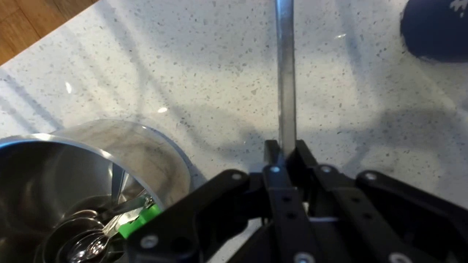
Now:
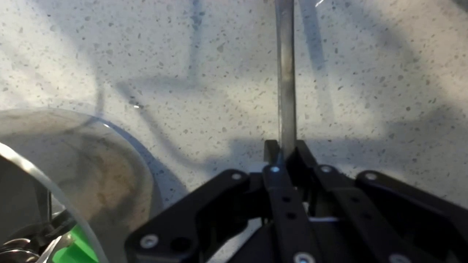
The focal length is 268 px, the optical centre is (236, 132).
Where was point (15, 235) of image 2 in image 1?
[83, 206]
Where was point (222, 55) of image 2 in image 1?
[255, 96]
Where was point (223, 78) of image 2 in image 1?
[253, 114]
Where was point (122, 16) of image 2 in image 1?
[184, 58]
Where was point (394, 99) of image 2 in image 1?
[379, 146]
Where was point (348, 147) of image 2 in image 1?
hidden
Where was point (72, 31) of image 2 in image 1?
[146, 64]
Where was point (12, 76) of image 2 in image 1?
[97, 91]
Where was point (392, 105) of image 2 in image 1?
[377, 150]
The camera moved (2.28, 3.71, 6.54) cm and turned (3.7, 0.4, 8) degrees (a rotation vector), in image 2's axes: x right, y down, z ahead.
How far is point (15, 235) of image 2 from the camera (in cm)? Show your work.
Match in image 1: (83, 206)
Lens distortion: small
Corrected for the turn = (83, 206) rotated by (-3.7, -0.4, -8) degrees = (90, 247)
Disparity in x = 90 - 15 = 75 px
Pixels from centre = 90 - 236 = -146 px
Depth = (focal length * move right - pixels from centre * move ahead) / disparity = (268 * 2.28 - (-146) * 6.54) / 75 = (611.04 - (-954.84)) / 75 = 1565.88 / 75 = 20.9 cm
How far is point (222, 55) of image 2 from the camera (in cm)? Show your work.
Match in image 1: (255, 96)
Lens distortion: small
Corrected for the turn = (255, 96) rotated by (-3.7, -0.4, -8) degrees = (249, 111)
Disparity in y = 111 - 55 = 56 px
Pixels from centre = 111 - 132 = -21 px
Depth = (focal length * move down - pixels from centre * move ahead) / disparity = (268 * 3.71 - (-21) * 6.54) / 56 = (994.28 - (-137.34)) / 56 = 1131.62 / 56 = 20.2 cm
